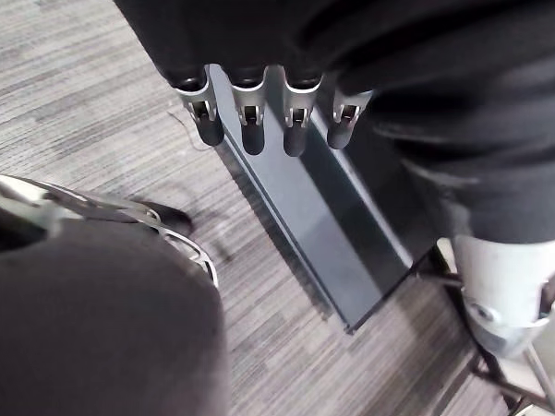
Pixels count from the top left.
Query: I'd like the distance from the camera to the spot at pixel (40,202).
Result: 17.2cm
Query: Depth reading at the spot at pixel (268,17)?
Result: 6.8cm
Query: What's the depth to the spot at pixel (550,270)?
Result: 8.7cm
